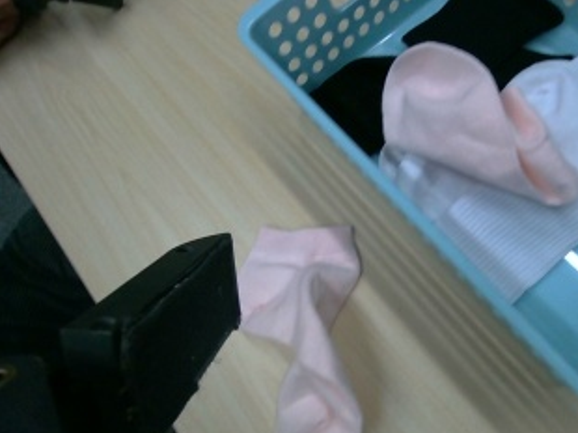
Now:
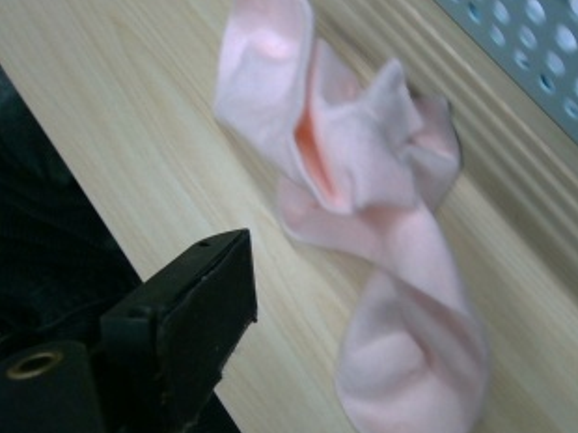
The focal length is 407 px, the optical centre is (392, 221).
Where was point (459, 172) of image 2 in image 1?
[360, 276]
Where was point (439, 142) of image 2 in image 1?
[344, 256]
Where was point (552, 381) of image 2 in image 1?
[423, 425]
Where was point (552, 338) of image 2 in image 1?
[423, 394]
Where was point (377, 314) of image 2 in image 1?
[296, 382]
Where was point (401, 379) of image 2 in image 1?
[314, 428]
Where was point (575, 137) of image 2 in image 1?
[434, 252]
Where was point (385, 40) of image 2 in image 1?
[311, 184]
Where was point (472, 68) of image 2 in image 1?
[369, 203]
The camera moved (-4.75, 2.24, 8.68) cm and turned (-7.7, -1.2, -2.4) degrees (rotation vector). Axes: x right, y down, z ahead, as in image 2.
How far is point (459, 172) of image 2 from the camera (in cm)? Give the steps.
Same point in image 1: (360, 276)
Lens distortion: small
Corrected for the turn = (360, 276) rotated by (7.7, 1.2, 2.4) degrees = (368, 220)
Shift in x = 368 - 459 = -91 px
Pixels from centre = 368 - 392 = -24 px
Depth = (focal length * move right - pixels from centre * move ahead) / shift = (407 * (-4.75) - (-24) * 8.68) / (-91) = (-1933.25 - (-208.32)) / (-91) = -1724.93 / (-91) = 19.0 cm
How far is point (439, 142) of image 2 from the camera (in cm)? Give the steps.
Same point in image 1: (344, 256)
Lens distortion: small
Corrected for the turn = (344, 256) rotated by (7.7, 1.2, 2.4) degrees = (352, 199)
Shift in x = 352 - 439 = -87 px
Pixels from centre = 352 - 392 = -40 px
Depth = (focal length * move right - pixels from centre * move ahead) / shift = (407 * (-4.75) - (-40) * 8.68) / (-87) = (-1933.25 - (-347.2)) / (-87) = -1586.05 / (-87) = 18.2 cm
